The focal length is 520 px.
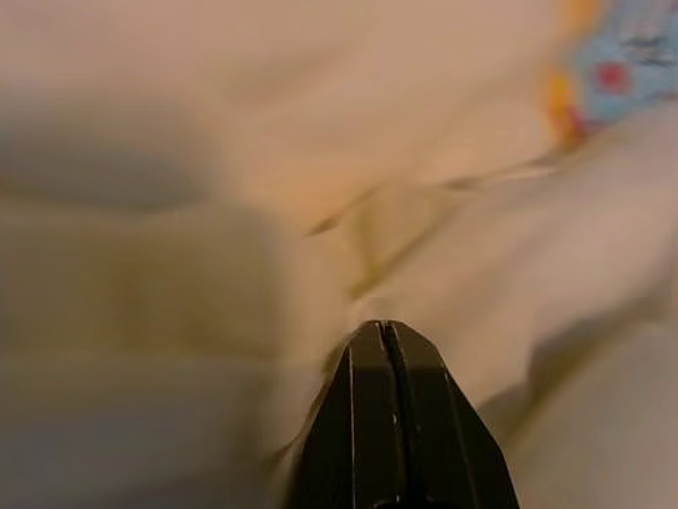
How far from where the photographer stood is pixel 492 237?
0.389ft

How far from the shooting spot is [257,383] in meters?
0.09

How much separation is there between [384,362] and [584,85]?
4.49 inches

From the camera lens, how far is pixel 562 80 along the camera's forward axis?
14.9 centimetres

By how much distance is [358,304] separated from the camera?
0.11 m

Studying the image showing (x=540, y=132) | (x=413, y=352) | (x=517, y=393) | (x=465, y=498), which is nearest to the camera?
(x=465, y=498)

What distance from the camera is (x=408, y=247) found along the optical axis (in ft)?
0.37

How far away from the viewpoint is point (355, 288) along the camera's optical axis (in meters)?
0.11

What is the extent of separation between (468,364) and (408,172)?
0.147 feet

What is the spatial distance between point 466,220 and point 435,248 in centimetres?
1.1

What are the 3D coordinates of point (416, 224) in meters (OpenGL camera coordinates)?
(0.017, 0.006, -0.116)

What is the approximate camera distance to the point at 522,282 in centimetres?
11.7

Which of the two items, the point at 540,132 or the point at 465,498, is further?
the point at 540,132

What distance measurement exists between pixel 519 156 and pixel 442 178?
0.084ft

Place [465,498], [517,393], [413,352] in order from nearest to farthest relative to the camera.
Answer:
1. [465,498]
2. [413,352]
3. [517,393]

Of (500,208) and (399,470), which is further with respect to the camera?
(500,208)

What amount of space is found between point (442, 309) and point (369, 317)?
1.7 centimetres

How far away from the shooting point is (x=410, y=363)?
0.267 ft

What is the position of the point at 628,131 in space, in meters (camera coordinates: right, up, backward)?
(0.082, 0.035, -0.151)

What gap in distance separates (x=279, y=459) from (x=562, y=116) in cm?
11.8

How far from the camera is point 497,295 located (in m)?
0.12

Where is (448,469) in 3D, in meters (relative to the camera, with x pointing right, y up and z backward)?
(0.014, -0.027, -0.066)
